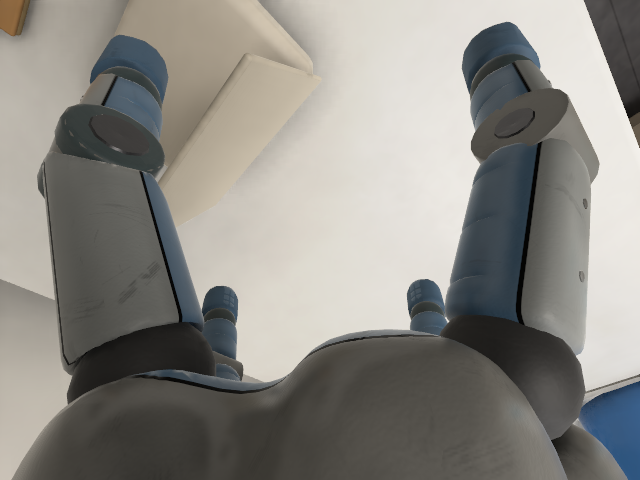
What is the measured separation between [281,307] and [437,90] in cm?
37.2

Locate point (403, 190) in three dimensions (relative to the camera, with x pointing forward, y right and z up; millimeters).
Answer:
(358, 100, 60)

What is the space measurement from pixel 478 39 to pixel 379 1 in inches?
7.45

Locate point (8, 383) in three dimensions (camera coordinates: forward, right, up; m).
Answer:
(0.472, -0.494, -0.228)

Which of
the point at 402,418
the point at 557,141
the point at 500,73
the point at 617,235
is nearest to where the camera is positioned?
the point at 402,418

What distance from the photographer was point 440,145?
0.32 metres

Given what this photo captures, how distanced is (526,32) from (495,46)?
9.48 inches

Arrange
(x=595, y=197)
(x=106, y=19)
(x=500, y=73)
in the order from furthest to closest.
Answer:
(x=595, y=197) > (x=106, y=19) > (x=500, y=73)

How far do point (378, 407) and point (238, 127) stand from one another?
17.4 centimetres

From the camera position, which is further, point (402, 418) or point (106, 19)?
point (106, 19)

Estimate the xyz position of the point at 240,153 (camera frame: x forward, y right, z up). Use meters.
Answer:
(0.221, -0.059, 0.064)

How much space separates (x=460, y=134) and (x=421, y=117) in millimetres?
49

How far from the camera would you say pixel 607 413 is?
700 mm

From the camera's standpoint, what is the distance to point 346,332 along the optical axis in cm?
54.0

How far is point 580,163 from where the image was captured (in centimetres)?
6.1

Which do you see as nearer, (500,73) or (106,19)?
(500,73)

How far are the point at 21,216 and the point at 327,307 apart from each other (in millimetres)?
428

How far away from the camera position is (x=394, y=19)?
254 mm

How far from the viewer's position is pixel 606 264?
1.454 ft

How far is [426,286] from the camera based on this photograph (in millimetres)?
185

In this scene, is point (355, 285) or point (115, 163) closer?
point (115, 163)

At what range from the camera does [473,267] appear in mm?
57

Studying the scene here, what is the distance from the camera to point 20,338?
51.2 cm
